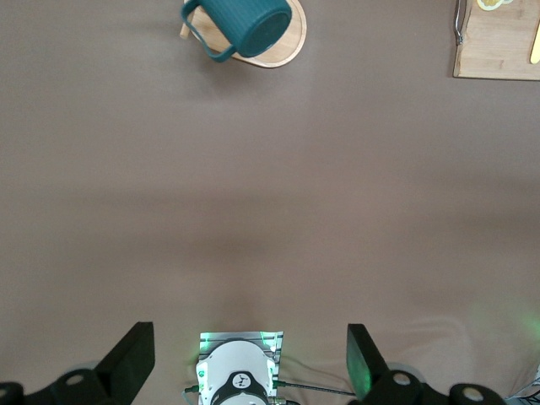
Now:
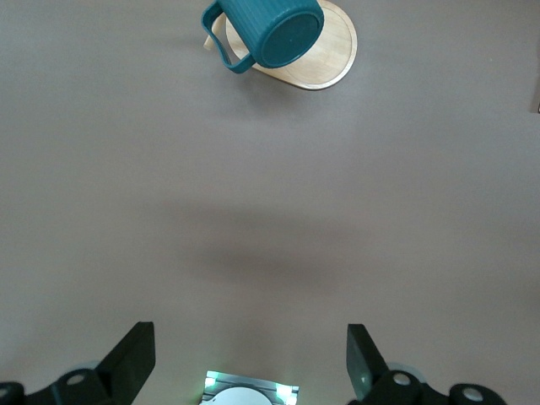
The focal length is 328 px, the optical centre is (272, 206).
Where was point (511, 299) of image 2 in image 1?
[443, 231]
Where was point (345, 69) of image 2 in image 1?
[298, 47]
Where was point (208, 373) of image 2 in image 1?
[201, 335]
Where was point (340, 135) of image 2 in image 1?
[298, 107]
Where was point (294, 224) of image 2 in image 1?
[265, 191]
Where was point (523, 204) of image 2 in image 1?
[447, 153]
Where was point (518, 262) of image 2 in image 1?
[446, 201]
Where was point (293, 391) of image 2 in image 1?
[278, 336]
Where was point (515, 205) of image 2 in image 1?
[441, 154]
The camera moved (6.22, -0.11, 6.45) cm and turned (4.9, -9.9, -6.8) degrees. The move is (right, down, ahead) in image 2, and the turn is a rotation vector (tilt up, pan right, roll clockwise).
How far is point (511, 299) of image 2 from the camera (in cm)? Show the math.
Match in image 1: (443, 231)
Lens distortion: small
Corrected for the turn = (443, 231) rotated by (-4.9, 9.9, 6.8) degrees = (519, 291)
Disparity in x = 519 - 511 = 8 px, too small to triangulate
Depth ≈ 62.3 cm
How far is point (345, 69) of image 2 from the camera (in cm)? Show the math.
Match in image 1: (298, 47)
Lens distortion: small
Corrected for the turn = (298, 47) rotated by (-4.9, 9.9, 6.8) degrees = (371, 83)
Disparity in x = 371 - 345 = 26 px
Pixels from centre = 371 - 272 = 99 px
Depth = (focal length * move right - pixels from centre * move ahead) / disparity = (328 * 6.22 - 99 * 6.45) / 26 = (2040.16 - 638.55) / 26 = 1401.61 / 26 = 53.9 cm
